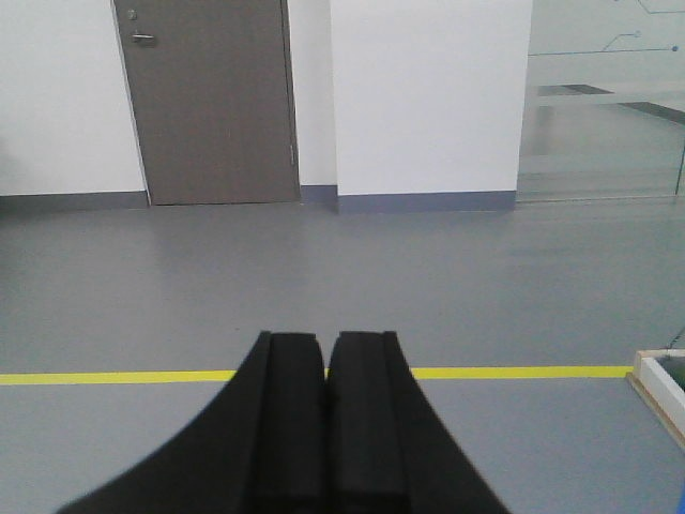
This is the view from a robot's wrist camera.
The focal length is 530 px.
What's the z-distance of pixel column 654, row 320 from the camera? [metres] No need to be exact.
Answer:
1.8 meters
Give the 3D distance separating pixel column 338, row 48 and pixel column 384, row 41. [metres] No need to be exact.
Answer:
0.2 meters
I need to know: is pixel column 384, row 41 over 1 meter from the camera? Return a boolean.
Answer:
true
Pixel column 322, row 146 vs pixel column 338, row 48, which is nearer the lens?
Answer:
pixel column 338, row 48
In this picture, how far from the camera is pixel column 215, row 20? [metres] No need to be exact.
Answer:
2.8 meters
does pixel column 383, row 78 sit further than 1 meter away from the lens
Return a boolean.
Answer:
true
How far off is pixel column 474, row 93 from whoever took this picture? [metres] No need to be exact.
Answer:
2.6 meters
